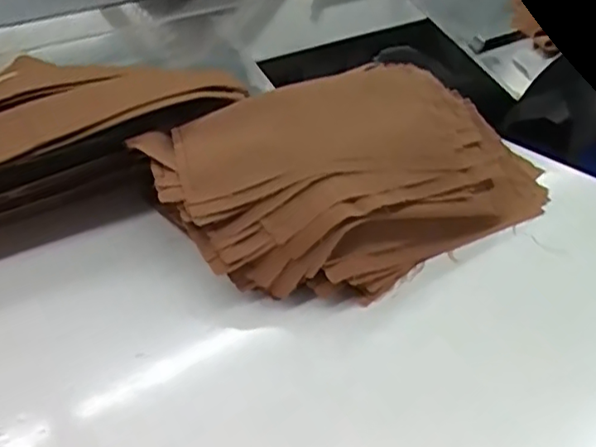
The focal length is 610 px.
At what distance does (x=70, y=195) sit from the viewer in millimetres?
488

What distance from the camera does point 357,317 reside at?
1.369 feet

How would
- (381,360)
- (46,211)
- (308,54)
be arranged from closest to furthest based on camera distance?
(381,360), (46,211), (308,54)

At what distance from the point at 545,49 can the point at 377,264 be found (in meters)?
0.733

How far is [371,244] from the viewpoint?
41.7 centimetres

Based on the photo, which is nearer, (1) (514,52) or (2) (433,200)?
(2) (433,200)

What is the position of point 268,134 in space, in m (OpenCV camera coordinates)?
(-0.021, -0.065, 0.442)

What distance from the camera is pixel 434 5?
69.48 inches

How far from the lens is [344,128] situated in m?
0.444

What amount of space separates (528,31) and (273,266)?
81.7 centimetres

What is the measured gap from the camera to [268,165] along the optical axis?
1.395ft

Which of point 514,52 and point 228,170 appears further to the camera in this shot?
point 514,52

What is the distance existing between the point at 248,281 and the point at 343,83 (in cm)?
17.8

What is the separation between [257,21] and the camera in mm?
1019

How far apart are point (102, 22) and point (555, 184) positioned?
702 millimetres

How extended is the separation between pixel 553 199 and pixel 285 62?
511 mm

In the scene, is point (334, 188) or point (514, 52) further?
point (514, 52)

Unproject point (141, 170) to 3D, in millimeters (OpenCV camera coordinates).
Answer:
(-127, -43, 491)

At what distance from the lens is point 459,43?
3.218 ft

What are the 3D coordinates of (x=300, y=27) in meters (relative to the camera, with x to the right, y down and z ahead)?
(0.004, -0.344, 1.064)

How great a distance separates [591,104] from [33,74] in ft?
3.366

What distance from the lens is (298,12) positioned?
1059 mm

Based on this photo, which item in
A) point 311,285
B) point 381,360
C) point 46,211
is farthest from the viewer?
point 46,211
